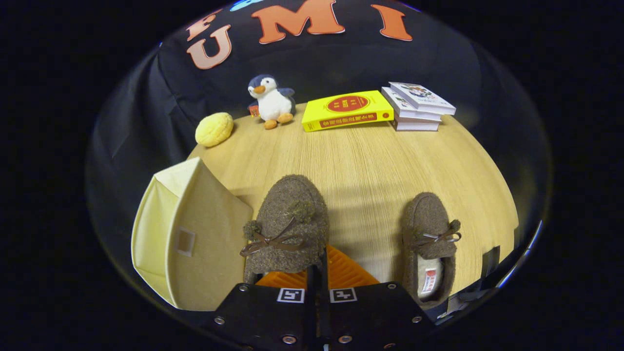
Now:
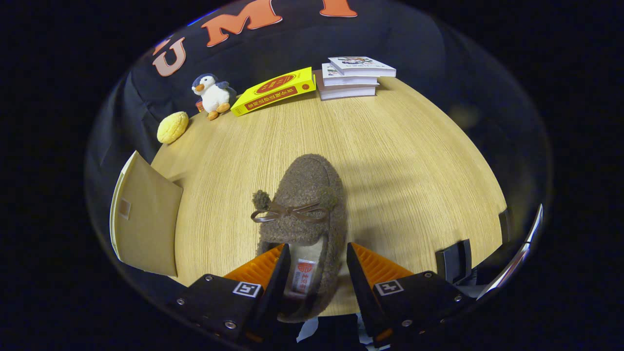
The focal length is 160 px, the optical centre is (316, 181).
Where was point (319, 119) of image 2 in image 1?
[402, 151]
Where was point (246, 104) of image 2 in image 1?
[321, 121]
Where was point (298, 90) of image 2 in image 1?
[378, 118]
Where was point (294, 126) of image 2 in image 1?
[382, 155]
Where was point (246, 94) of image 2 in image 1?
[313, 107]
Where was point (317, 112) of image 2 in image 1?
[398, 144]
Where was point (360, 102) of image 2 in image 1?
[428, 137]
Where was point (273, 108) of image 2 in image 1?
[350, 131]
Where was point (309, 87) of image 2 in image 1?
[388, 117]
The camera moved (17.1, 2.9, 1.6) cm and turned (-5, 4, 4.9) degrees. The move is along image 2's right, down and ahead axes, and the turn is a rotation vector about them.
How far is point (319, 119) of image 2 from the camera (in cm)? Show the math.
In image 1: (402, 151)
Lens distortion: too large to triangulate
Estimated depth ≈ 33.1 cm
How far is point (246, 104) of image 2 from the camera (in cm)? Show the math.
In image 1: (321, 121)
Lens distortion: too large to triangulate
Estimated depth ≈ 38.2 cm
